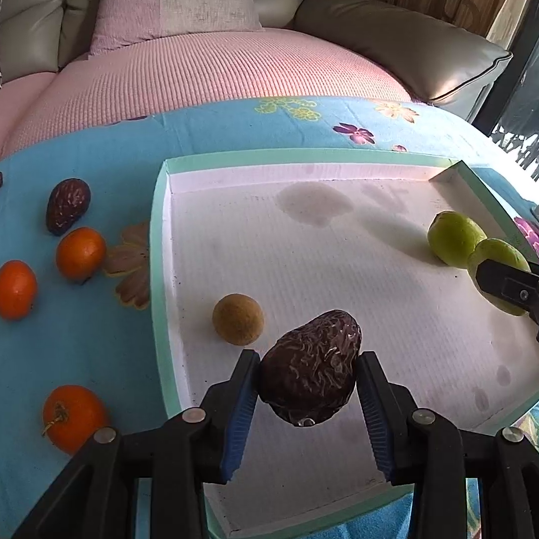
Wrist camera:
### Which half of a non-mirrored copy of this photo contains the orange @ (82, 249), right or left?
left

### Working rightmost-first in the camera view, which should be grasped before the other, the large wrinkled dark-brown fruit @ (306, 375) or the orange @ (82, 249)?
the large wrinkled dark-brown fruit

